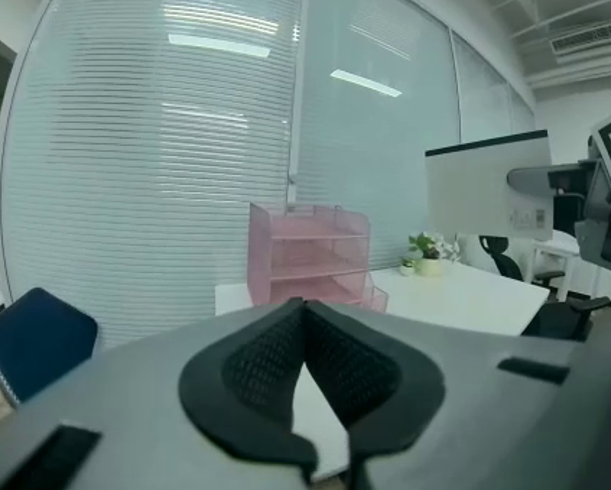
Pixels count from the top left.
Operator: Say whether the spot at (127,240) sits closer to the lens than the spot at (380,249) does. Format: JSON
Robot: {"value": true}
Operator: Is the spot at (117,247) further away from the camera than the spot at (324,104)? Format: JSON
Robot: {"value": false}
Operator: I want to know how far the spot at (236,269) is from the camera. In cm, please. No need to be exact. Format: JSON
Robot: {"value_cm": 76}
Operator: Checking: how far is the spot at (317,188) from my camera right now in cm? No need to be exact. Format: JSON
Robot: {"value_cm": 81}
Operator: I'm wondering how far the spot at (324,104) is from the spot at (117,247). In cm, please. No need to be exact. Format: JSON
Robot: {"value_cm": 92}
